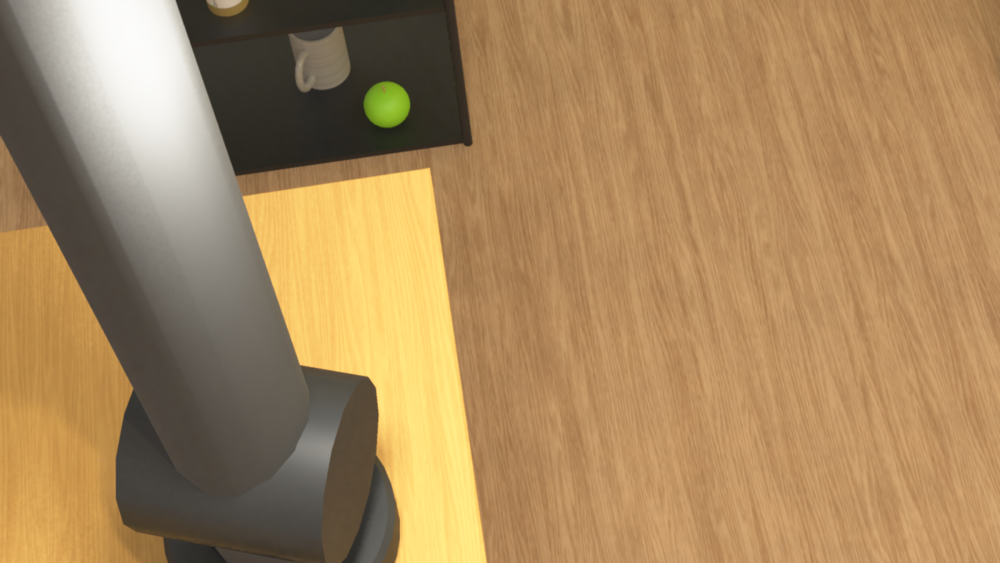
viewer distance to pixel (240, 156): 7.5 ft
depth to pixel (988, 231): 7.1 ft
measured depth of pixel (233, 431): 2.8 ft
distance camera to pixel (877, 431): 6.7 ft
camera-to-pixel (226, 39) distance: 6.8 ft
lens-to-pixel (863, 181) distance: 7.3 ft
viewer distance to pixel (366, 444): 3.3 ft
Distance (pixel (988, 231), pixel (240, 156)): 3.2 ft
